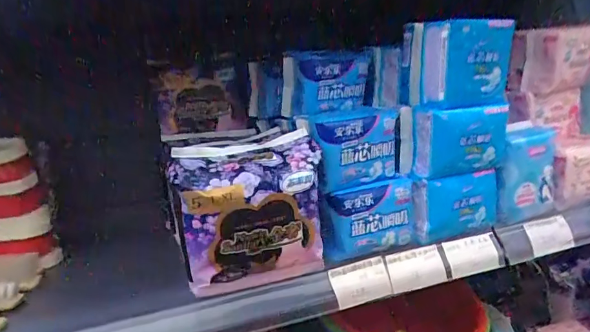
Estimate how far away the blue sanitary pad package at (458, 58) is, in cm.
48.6
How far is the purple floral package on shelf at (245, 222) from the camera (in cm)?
42.4
